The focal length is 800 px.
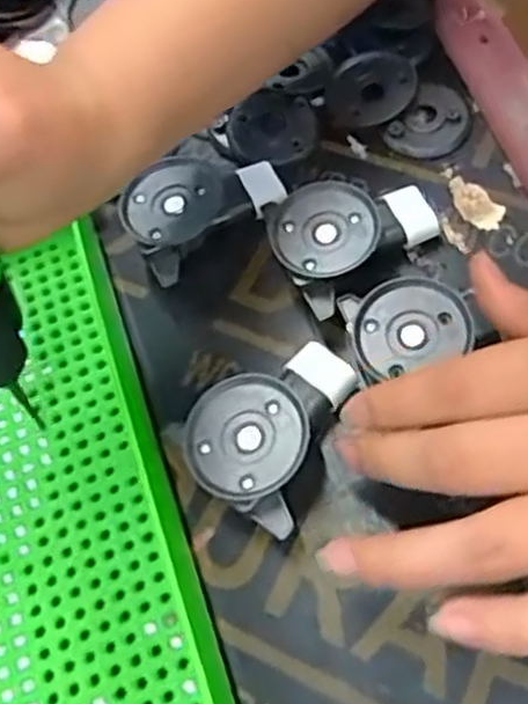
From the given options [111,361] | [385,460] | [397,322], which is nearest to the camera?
[385,460]

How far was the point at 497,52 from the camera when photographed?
34.6 cm

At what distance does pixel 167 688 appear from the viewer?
27.4 cm

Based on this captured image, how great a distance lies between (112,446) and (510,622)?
16.2 cm

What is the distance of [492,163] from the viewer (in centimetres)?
33.3

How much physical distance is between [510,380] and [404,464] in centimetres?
4.3

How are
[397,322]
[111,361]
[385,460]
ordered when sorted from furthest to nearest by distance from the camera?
1. [111,361]
2. [397,322]
3. [385,460]

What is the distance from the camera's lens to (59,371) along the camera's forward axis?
326 mm

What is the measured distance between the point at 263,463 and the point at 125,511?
55 mm

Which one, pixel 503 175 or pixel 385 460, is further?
pixel 503 175

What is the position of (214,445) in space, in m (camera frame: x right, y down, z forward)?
(-0.016, 0.031, 0.286)

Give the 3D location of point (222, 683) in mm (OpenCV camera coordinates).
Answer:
(-12, 103, 271)

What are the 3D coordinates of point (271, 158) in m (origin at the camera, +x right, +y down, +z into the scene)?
(0.003, -0.088, 0.355)

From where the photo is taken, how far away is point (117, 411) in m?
0.32

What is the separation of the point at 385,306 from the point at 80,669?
0.16 meters

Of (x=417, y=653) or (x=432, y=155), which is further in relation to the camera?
(x=432, y=155)

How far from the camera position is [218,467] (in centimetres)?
28.3

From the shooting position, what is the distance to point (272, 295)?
33.2 cm

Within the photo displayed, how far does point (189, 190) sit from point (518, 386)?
6.67 inches

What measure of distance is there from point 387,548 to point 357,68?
23.0 centimetres

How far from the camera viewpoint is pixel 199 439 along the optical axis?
28.8 centimetres

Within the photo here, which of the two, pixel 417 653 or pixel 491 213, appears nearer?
pixel 417 653

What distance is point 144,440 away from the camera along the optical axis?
0.31 metres
